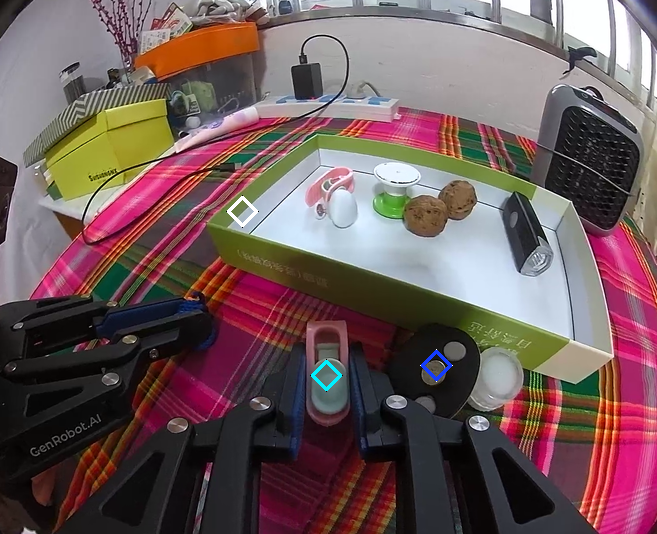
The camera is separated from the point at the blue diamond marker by 9.5 centimetres.
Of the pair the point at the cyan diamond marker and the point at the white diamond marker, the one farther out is the point at the white diamond marker.
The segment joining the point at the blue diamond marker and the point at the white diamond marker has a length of 15.0 centimetres.
